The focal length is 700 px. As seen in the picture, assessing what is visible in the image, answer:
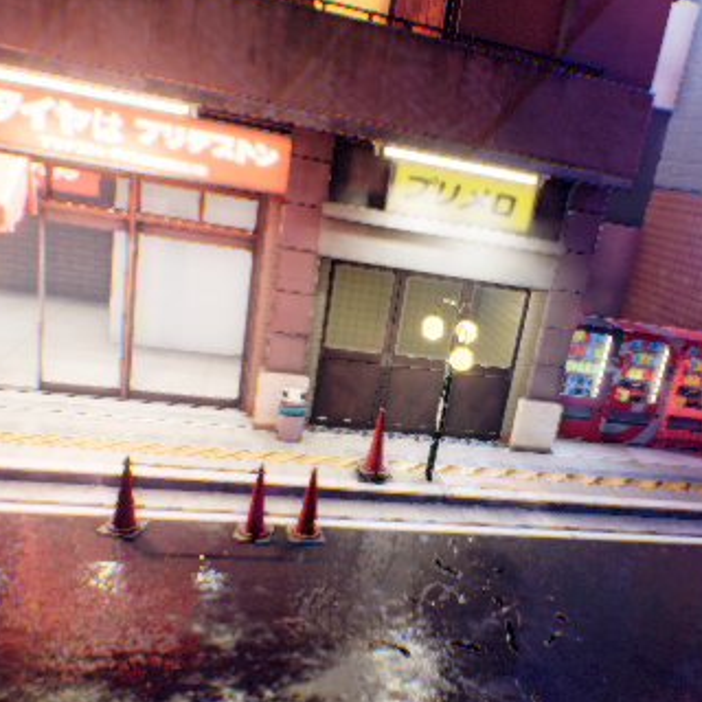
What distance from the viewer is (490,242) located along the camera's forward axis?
990cm

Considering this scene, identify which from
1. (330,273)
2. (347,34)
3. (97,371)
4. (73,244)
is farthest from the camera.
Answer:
(73,244)

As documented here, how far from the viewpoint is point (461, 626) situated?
6.70m

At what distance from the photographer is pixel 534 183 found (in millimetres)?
9383

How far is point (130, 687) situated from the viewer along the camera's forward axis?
18.2 ft

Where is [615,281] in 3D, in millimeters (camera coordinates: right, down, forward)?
(6131, -1571, 15607)

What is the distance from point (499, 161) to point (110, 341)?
809cm

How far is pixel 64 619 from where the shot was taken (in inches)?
246

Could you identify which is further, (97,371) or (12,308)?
(12,308)

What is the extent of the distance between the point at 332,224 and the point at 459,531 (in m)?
4.40

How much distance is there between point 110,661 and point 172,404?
5.36 metres

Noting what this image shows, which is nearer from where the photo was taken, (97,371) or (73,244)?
(97,371)

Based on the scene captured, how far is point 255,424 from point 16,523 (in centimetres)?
346

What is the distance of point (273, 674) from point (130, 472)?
278cm

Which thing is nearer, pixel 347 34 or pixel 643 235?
pixel 347 34

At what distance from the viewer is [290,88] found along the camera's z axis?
8.35 m

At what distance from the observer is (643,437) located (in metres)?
11.8

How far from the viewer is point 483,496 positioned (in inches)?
361

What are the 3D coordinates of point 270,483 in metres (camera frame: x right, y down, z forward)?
(-0.94, 1.66, 8.78)

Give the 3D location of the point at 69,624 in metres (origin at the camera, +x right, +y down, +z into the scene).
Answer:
(-2.35, 2.34, 6.20)

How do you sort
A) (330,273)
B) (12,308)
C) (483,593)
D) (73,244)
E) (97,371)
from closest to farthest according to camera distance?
(483,593) < (330,273) < (97,371) < (12,308) < (73,244)

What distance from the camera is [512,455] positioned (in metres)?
10.7

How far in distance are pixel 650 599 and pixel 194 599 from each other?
4.98 m
